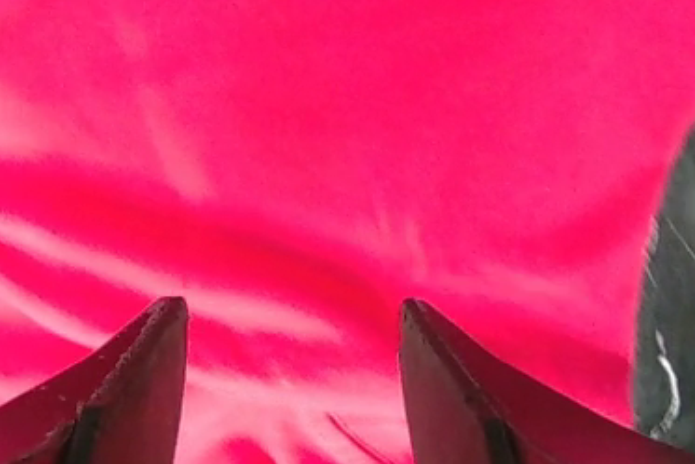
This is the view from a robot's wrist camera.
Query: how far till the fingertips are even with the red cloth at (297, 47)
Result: 3.6 cm along the approach axis.
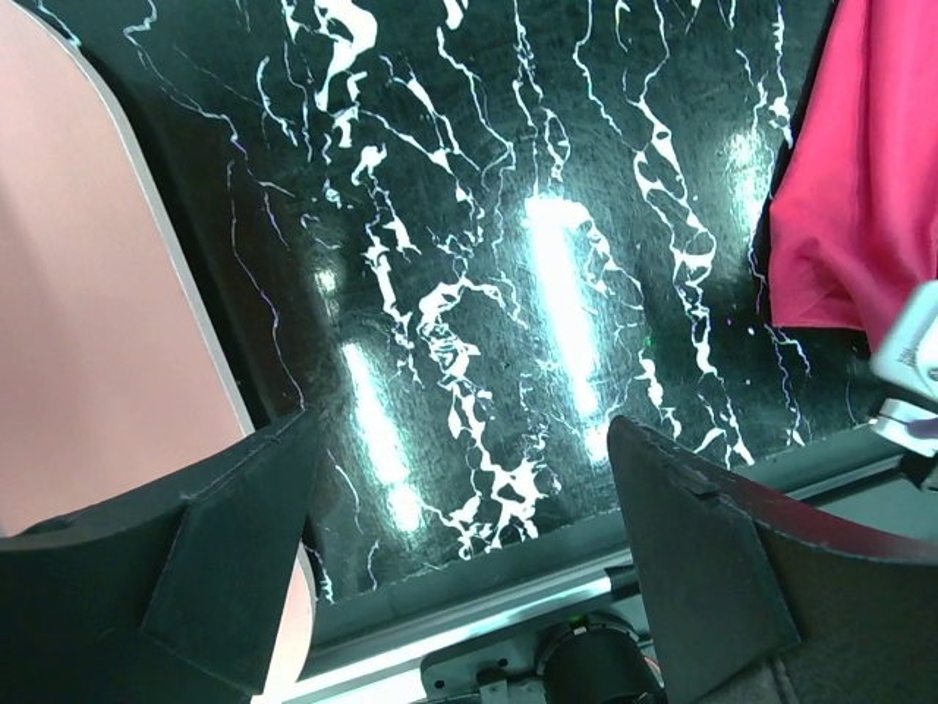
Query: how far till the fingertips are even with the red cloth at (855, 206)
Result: 18.0 cm along the approach axis.
